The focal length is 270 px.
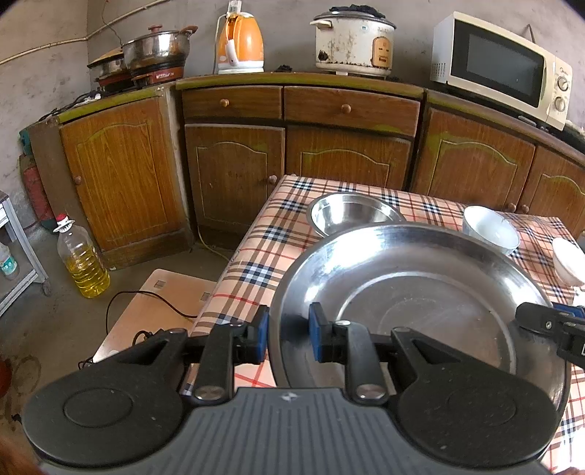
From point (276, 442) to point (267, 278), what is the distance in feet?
1.11

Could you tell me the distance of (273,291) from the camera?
36.9 centimetres

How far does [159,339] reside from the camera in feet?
0.28

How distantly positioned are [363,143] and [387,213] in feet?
1.16

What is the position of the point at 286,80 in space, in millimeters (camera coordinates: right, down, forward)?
(-15, -472, 659)

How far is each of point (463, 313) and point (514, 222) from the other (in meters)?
0.62

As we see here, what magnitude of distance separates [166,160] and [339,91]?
0.63 metres

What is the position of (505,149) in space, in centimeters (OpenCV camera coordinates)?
(62.1, -28.9, 56.9)

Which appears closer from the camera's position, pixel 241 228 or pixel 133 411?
pixel 133 411

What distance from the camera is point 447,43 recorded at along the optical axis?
1.748ft

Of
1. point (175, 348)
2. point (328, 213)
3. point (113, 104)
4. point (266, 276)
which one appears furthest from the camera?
point (113, 104)

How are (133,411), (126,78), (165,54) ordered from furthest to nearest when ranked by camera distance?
(126,78) → (165,54) → (133,411)

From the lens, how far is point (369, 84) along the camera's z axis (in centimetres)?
60.4

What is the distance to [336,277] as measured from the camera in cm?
19.7

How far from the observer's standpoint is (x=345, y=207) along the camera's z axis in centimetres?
47.8

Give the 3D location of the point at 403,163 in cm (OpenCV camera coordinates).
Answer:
(32.9, -25.2, 72.5)

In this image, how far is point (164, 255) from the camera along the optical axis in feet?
3.56

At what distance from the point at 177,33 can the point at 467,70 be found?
101.7 cm

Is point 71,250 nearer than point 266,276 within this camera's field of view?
No

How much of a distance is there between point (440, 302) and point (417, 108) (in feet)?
2.03

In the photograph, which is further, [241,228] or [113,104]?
[241,228]

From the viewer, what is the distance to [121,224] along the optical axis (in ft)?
3.00

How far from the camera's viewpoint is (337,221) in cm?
47.5
